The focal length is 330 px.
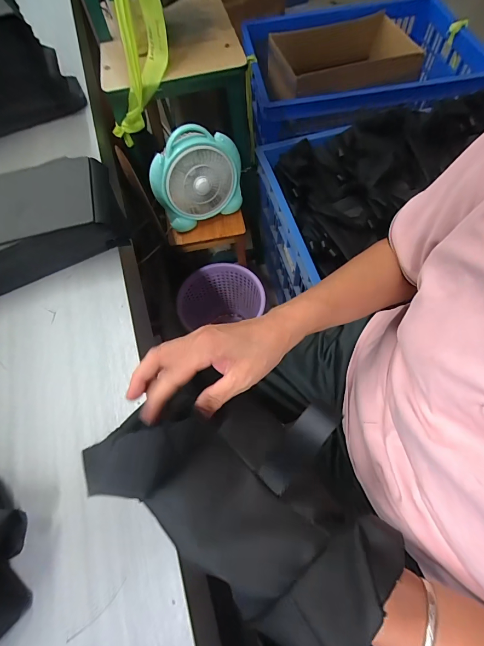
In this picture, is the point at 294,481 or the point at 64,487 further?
the point at 64,487

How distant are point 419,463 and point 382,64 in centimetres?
129.2

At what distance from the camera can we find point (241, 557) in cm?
23.8

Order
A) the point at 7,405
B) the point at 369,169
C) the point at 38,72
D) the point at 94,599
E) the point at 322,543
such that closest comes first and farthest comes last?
the point at 322,543, the point at 94,599, the point at 7,405, the point at 38,72, the point at 369,169

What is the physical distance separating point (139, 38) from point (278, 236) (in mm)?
593

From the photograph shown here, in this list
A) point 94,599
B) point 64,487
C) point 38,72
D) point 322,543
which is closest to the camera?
point 322,543

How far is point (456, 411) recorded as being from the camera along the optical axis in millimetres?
245

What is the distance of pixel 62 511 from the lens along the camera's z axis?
370 mm

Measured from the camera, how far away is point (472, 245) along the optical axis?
21.5cm

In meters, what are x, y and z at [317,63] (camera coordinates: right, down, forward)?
(0.333, -1.146, 1.445)

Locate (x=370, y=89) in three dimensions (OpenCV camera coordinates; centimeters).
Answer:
(41.3, -75.0, 105.2)

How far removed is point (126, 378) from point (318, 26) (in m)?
1.64

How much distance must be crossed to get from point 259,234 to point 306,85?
52.7 centimetres

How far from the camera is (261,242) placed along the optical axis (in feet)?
4.22

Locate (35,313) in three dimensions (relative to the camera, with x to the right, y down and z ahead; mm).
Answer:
(-311, -14, 492)

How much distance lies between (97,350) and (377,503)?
0.40 metres

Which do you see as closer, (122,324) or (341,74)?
(122,324)

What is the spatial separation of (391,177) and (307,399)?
26.94 inches

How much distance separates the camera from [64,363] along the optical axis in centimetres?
46.0

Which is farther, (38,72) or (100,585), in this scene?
(38,72)

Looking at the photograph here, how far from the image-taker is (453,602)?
0.27 m

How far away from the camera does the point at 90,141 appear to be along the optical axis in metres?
0.69

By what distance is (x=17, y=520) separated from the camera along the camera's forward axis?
1.055 ft
